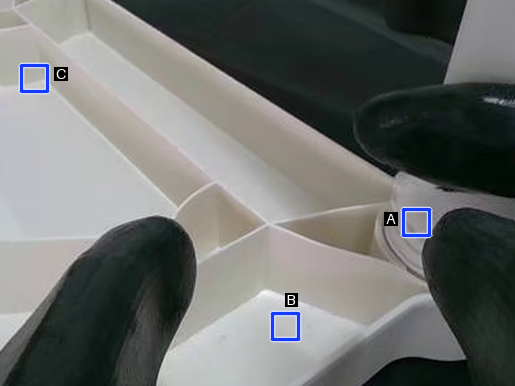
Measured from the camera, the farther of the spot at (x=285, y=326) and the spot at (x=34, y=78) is the spot at (x=34, y=78).
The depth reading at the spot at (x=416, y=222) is 0.15 metres.
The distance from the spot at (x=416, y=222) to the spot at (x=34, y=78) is 0.22 metres.
